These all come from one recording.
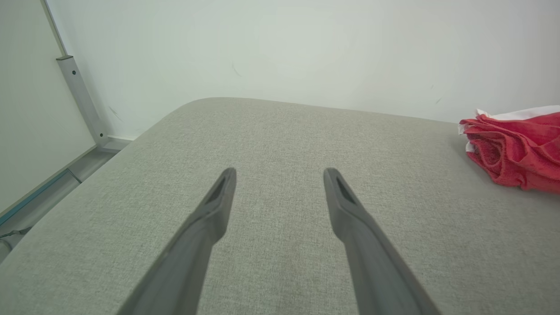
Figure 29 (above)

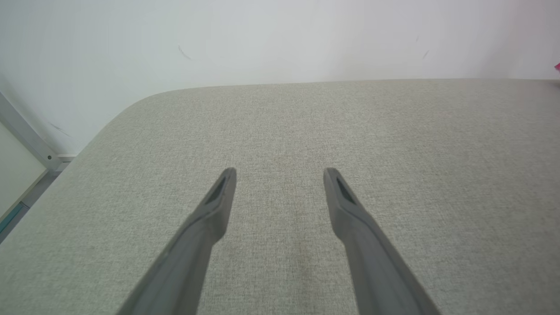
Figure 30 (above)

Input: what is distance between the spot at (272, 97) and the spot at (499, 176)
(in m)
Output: About 0.266 m apart.
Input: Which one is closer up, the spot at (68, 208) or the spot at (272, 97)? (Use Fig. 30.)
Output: The spot at (68, 208) is closest.
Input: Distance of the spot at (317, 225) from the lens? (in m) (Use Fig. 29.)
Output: Around 0.211 m.
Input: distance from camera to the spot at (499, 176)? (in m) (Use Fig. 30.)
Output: The camera is 0.190 m from the spot at (499, 176).
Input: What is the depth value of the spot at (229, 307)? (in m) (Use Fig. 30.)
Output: Around 0.134 m.
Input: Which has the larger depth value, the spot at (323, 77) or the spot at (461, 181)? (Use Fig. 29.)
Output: The spot at (323, 77).
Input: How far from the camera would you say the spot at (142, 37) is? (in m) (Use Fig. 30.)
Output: Looks like 0.461 m.
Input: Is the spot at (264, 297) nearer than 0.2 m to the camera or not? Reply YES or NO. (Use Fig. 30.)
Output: YES
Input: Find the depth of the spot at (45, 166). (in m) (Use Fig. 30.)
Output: Its depth is about 0.614 m.
